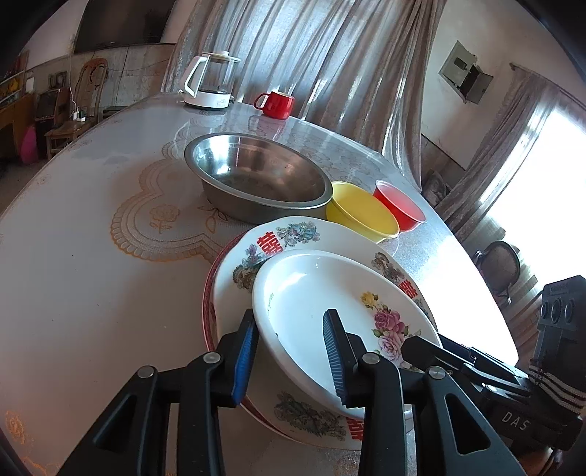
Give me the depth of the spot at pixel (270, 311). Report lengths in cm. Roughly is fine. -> 14 centimetres
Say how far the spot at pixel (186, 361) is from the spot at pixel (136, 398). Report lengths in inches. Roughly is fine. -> 3 inches
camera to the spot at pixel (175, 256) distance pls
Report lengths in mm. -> 175 millimetres
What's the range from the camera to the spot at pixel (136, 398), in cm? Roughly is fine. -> 5 centimetres
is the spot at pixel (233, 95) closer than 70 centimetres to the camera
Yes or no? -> no
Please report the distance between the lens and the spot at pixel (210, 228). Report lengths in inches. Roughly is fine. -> 8 inches
